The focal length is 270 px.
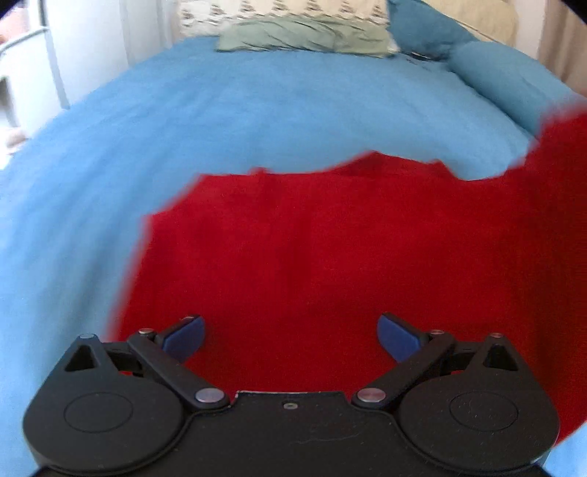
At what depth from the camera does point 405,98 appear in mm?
428

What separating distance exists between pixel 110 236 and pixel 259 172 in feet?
0.484

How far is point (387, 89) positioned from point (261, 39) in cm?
56.8

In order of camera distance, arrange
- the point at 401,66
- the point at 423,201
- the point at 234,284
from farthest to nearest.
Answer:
the point at 401,66 > the point at 423,201 > the point at 234,284

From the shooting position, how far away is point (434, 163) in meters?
0.263

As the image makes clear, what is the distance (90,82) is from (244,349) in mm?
1082

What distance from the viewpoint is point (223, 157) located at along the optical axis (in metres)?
0.267

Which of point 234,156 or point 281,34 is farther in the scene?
point 281,34

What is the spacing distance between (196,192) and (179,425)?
0.210 metres

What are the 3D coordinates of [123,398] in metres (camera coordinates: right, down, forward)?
(-0.042, 0.036, 0.052)

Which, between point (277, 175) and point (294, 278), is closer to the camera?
point (294, 278)

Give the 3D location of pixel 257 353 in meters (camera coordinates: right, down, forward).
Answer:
(-0.018, 0.055, 0.143)

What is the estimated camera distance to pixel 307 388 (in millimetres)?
132

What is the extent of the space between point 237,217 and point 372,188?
119 mm

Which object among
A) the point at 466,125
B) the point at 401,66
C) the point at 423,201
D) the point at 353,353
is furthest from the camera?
the point at 401,66

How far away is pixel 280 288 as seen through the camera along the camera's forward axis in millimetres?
168

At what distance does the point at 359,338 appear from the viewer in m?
0.148

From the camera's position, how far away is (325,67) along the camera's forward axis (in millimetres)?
551

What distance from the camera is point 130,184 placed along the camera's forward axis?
24.0cm

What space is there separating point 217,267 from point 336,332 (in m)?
0.088

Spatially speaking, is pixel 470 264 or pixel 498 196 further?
pixel 498 196

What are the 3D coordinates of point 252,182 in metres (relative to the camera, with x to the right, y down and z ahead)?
(-0.034, -0.063, 0.233)

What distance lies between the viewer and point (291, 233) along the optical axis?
19.5cm
